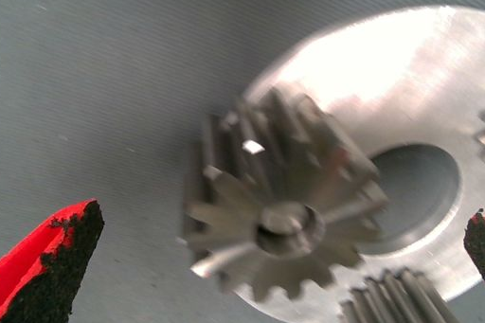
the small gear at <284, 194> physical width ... 4 cm
